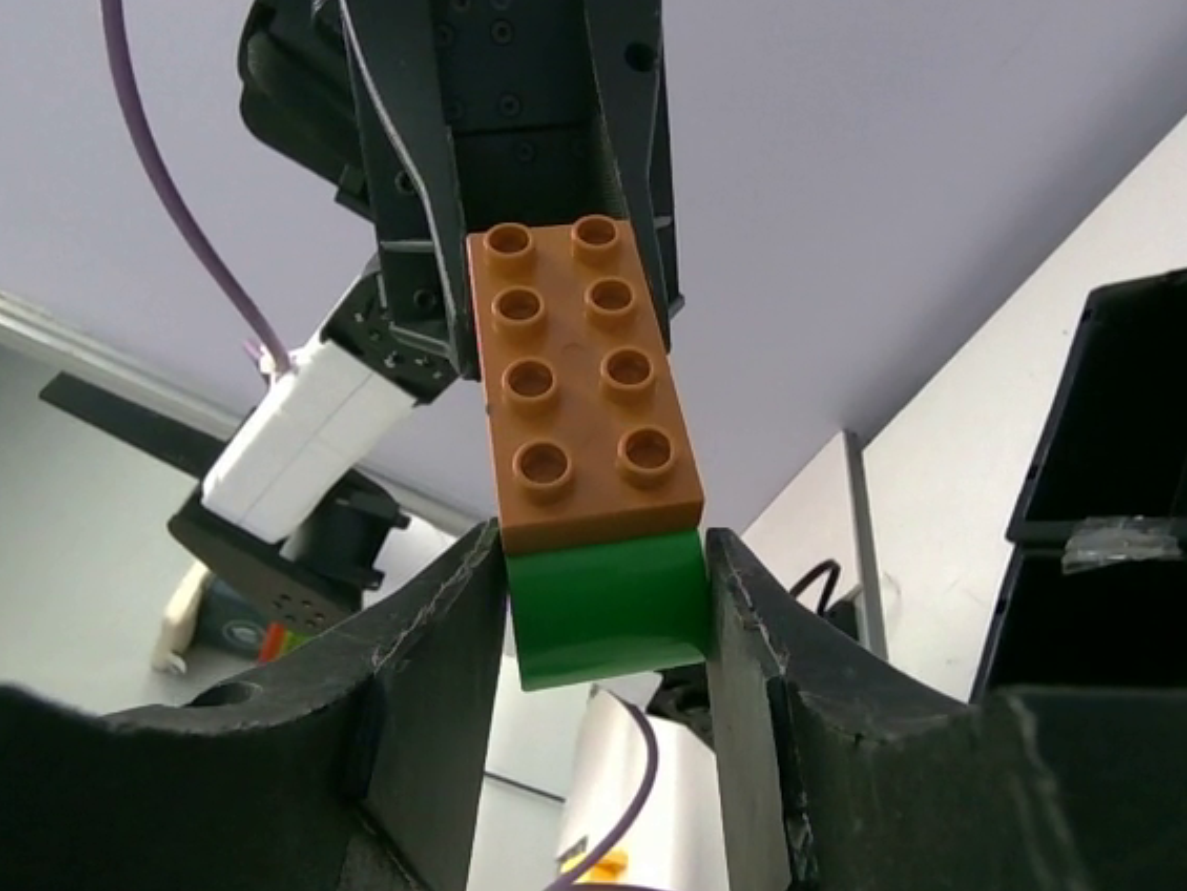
Straight-line distance, the studded orange-yellow brick seen at (593, 459) to the black plastic tray seen at (1162, 623): 34.6 cm.
Measured across, the studded orange-yellow brick seen at (593, 459) comes to 3.0 cm.
From the lens, the studded orange-yellow brick seen at (593, 459) is about 13.0 cm away.
